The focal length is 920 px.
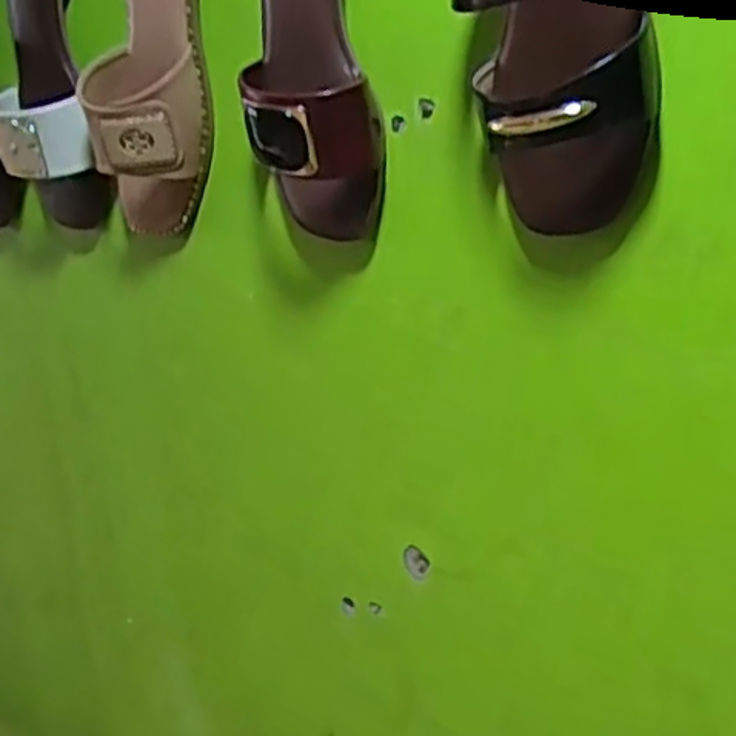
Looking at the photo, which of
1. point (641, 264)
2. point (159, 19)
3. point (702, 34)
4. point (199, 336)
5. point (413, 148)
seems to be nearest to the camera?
point (702, 34)

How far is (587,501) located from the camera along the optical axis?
0.549m

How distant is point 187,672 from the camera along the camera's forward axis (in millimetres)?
815

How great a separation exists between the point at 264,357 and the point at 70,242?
203 mm

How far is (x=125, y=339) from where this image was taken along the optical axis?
2.432 feet

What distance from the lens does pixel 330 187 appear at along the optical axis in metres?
0.558

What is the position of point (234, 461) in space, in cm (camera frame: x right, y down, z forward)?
(-10.3, 7.2, 71.0)

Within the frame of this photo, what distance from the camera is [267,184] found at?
607 millimetres

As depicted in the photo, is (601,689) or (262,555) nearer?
(601,689)

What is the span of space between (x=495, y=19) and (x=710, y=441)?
254 mm

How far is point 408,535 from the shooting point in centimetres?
63.1

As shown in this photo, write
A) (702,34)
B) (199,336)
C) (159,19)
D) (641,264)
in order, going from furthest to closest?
(199,336)
(159,19)
(641,264)
(702,34)

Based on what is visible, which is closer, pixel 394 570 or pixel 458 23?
pixel 458 23

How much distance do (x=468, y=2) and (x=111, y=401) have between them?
473 mm

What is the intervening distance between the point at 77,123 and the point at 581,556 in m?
0.447

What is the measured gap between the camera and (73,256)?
73.1 cm

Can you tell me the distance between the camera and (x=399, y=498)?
628 millimetres

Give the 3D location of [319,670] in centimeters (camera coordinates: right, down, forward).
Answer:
(-3.8, 23.2, 71.2)

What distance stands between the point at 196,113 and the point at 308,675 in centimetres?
43.0

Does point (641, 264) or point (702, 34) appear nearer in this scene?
point (702, 34)

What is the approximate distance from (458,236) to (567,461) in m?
0.146

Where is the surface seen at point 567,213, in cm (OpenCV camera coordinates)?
(10.2, -8.0, 47.8)

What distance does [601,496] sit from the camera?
0.544m
